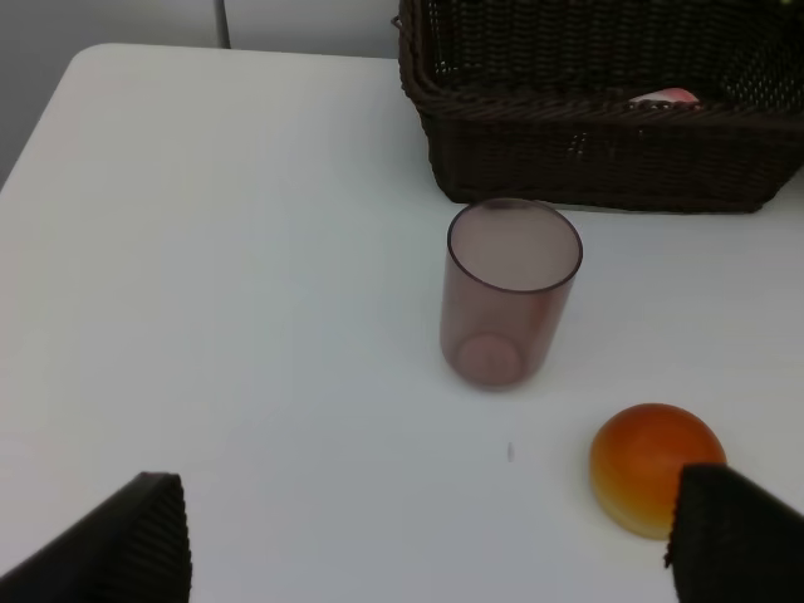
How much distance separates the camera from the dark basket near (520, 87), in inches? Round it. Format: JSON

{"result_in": 26}

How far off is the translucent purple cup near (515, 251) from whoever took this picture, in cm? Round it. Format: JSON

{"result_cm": 44}

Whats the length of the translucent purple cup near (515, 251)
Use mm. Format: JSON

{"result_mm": 109}

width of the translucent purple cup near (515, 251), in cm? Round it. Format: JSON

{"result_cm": 7}

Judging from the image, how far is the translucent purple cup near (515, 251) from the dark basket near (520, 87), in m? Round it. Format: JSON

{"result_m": 0.26}

